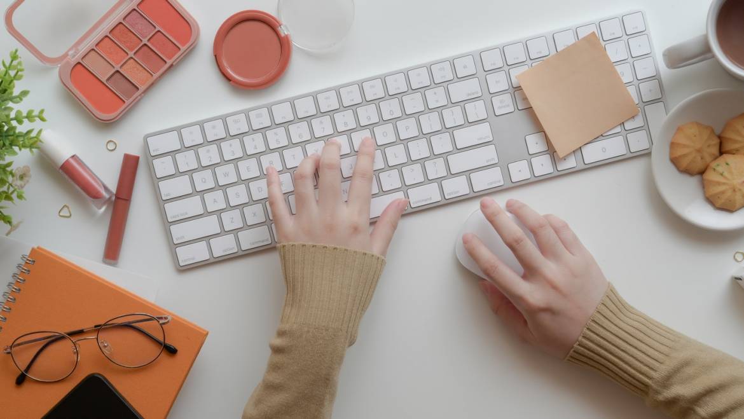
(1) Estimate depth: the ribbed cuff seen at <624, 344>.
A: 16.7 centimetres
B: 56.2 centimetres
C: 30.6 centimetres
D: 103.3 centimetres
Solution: B
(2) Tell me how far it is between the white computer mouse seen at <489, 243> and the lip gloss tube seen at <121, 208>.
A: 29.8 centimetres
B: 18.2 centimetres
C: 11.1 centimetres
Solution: A
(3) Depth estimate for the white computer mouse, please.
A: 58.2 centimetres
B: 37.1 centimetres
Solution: A
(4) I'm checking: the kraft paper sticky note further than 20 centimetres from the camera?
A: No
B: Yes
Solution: B
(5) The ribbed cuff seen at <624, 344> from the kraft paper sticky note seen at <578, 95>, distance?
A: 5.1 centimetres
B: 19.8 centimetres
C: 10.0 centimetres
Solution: B
